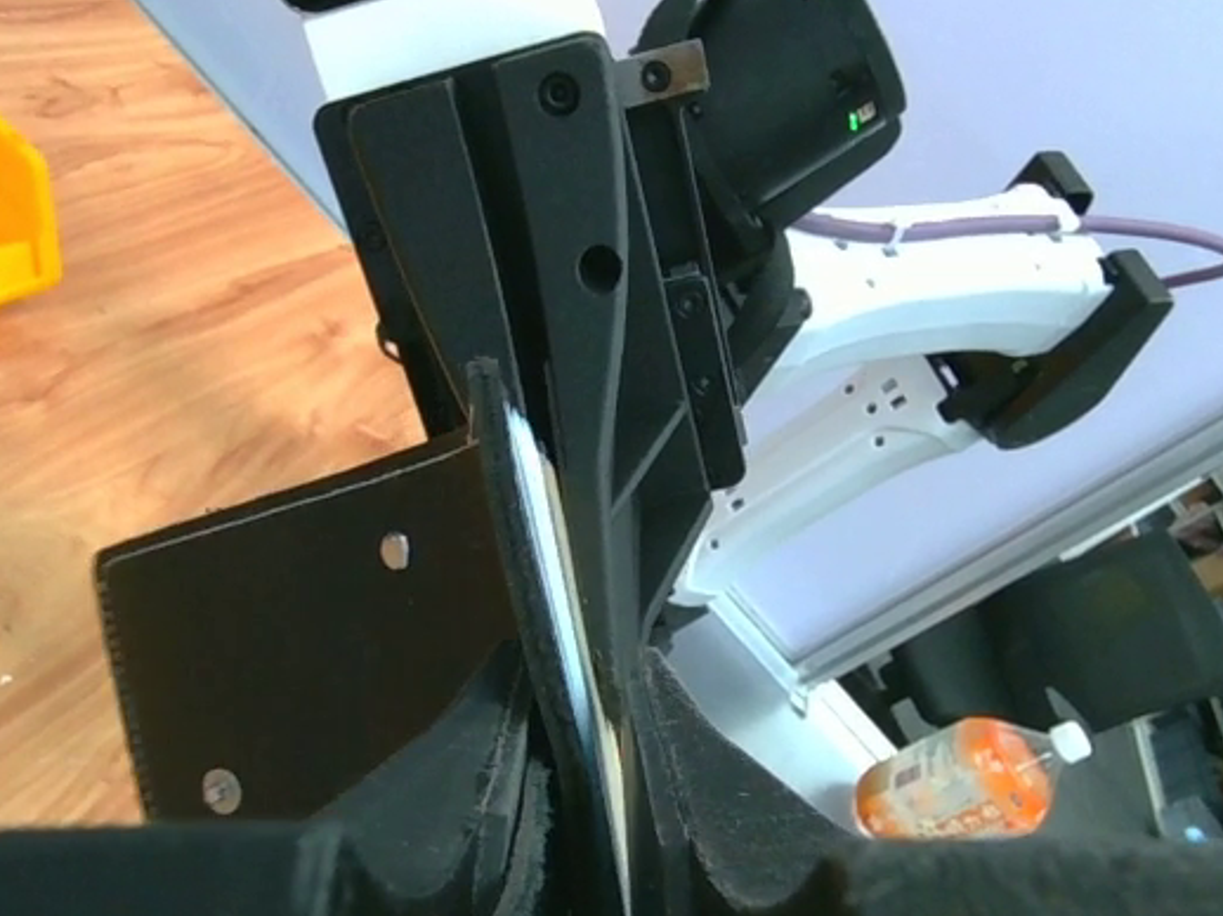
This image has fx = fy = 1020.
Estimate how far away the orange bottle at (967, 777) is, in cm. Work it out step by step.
True size ≈ 16.2 cm
Edges: (862, 777), (1056, 777)
Size in pixels = 1056 - 862 = 194 px
Depth = focal length * true size / size in pixels = 1020 * 16.2 / 194 = 85.2 cm
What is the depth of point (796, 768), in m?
0.900
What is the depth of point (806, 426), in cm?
56.1
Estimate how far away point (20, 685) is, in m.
0.453
